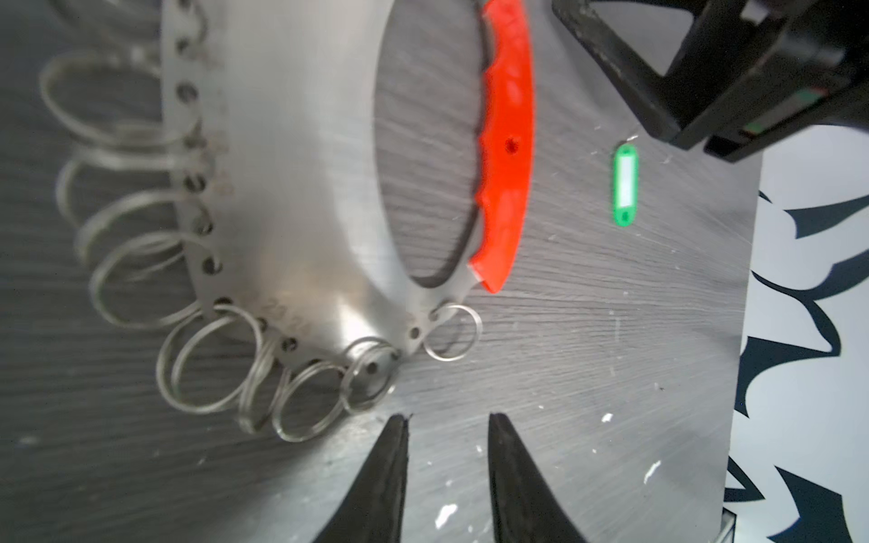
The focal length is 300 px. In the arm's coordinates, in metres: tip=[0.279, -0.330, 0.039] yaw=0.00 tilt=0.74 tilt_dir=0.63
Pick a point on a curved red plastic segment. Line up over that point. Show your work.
Curved red plastic segment: at (508, 130)
Spot straight below the gripper: (402, 400)
Error right in the picture: about 0.045 m
Error up in the picture: about 0.099 m
Picture right, in the arm's axes = (cos(yaw), sin(yaw)) = (cos(0.00), sin(0.00)) = (1.000, 0.000)
Picture up, in the arm's axes = (-sin(yaw), cos(yaw)) = (0.000, 1.000)
Move = error right * picture right + error up * picture up = 0.045 * (1.000, 0.000) + 0.099 * (0.000, 1.000) = (0.045, 0.099) m
New position = tip + move = (0.279, -0.330) + (0.045, 0.099) = (0.324, -0.231) m
Length of the move = sqrt(0.045^2 + 0.099^2) = 0.109 m
Lined up before the move (within 0.02 m)? 0.109 >= 0.02, so no
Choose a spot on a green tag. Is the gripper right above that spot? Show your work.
Green tag: at (626, 164)
Spot straight below the gripper: (402, 400)
Error right in the picture: about 0.156 m
Error up in the picture: about 0.101 m
Picture right, in the arm's axes = (cos(yaw), sin(yaw)) = (cos(0.00), sin(0.00)) = (1.000, 0.000)
Picture up, in the arm's axes = (-sin(yaw), cos(yaw)) = (0.000, 1.000)
Move = error right * picture right + error up * picture up = 0.156 * (1.000, 0.000) + 0.101 * (0.000, 1.000) = (0.156, 0.101) m
New position = tip + move = (0.279, -0.330) + (0.156, 0.101) = (0.435, -0.229) m
Length of the move = sqrt(0.156^2 + 0.101^2) = 0.186 m
Lined up (within 0.02 m)? 0.186 >= 0.02, so no
